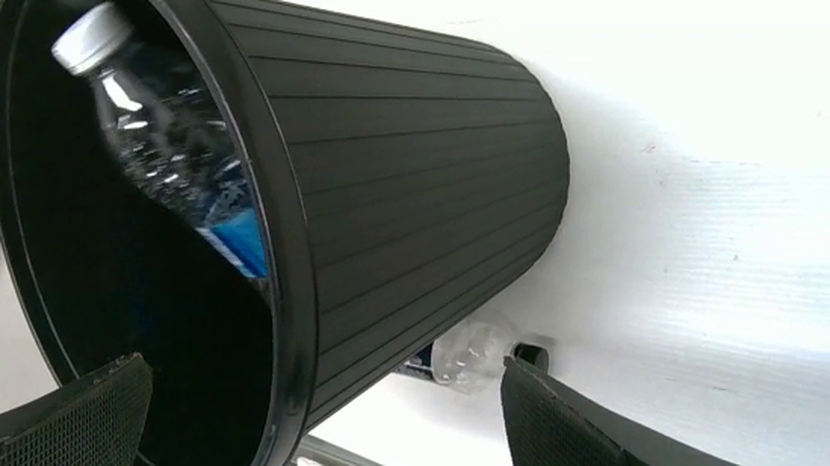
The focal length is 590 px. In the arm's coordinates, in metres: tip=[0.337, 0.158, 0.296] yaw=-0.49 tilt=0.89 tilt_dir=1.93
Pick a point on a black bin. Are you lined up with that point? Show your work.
Black bin: at (404, 150)
Spot straight below the gripper: (666, 208)
Gap right in the picture: about -0.057 m
Gap up in the picture: about 0.041 m
Picture right, in the arm's axes = (cos(yaw), sin(yaw)) = (cos(-0.49), sin(-0.49)) = (0.882, -0.471)
Picture up, in the arm's axes = (-sin(yaw), cos(yaw)) = (0.471, 0.882)
Move = gap right * picture right + gap up * picture up = -0.057 * (0.882, -0.471) + 0.041 * (0.471, 0.882) = (-0.031, 0.063) m
New position = tip + move = (0.337, 0.158) + (-0.031, 0.063) = (0.306, 0.221) m
Distance to move = sqrt((-0.031)^2 + 0.063^2) = 0.070 m
Lined up (within 0.02 m)? 0.070 >= 0.02, so no
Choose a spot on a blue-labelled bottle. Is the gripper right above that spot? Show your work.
Blue-labelled bottle: at (162, 124)
Spot straight below the gripper: (666, 208)
Gap right in the picture: about -0.161 m
Gap up in the picture: about 0.048 m
Picture right, in the arm's axes = (cos(yaw), sin(yaw)) = (cos(-0.49), sin(-0.49)) = (0.882, -0.471)
Picture up, in the arm's axes = (-sin(yaw), cos(yaw)) = (0.471, 0.882)
Move = gap right * picture right + gap up * picture up = -0.161 * (0.882, -0.471) + 0.048 * (0.471, 0.882) = (-0.119, 0.118) m
New position = tip + move = (0.337, 0.158) + (-0.119, 0.118) = (0.218, 0.276) m
Distance to move = sqrt((-0.119)^2 + 0.118^2) = 0.168 m
Lined up (within 0.02 m)? 0.168 >= 0.02, so no
